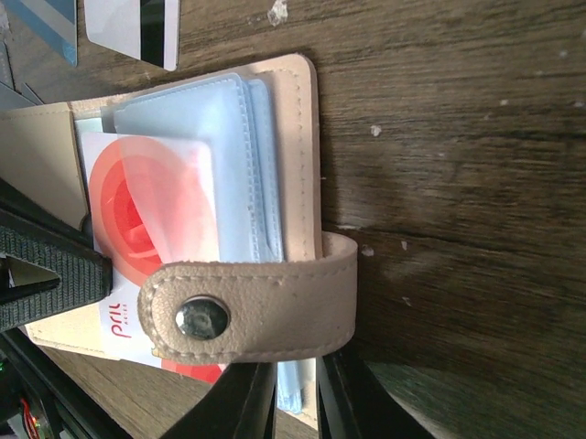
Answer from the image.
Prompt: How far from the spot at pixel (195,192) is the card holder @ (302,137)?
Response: ~3.9 cm

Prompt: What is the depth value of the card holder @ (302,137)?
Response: ~8.0 cm

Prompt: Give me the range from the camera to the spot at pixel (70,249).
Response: ~12.2 cm

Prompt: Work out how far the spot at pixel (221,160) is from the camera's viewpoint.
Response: ~9.2 cm

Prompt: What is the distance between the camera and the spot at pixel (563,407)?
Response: ~6.6 cm

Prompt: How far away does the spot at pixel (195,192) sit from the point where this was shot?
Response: ~10.2 cm

